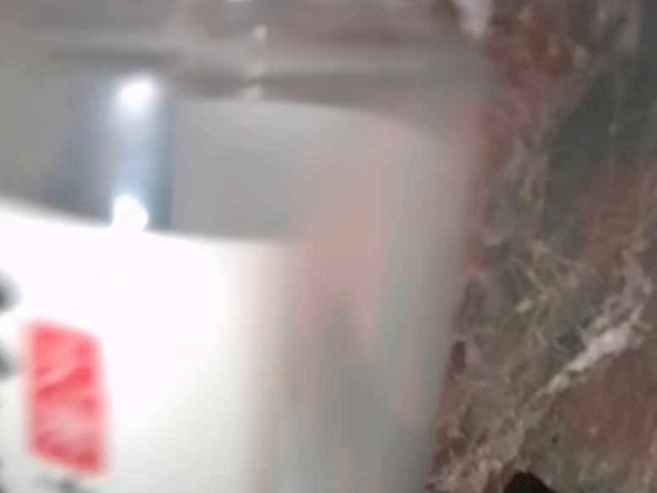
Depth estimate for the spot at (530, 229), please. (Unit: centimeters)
13.9 cm
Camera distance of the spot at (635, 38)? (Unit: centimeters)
13.3 cm
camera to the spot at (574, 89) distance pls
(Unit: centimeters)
13.0 cm
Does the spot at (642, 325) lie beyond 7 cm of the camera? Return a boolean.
true
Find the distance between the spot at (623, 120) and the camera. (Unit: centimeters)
14.0 cm
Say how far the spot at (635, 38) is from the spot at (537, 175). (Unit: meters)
0.034 m
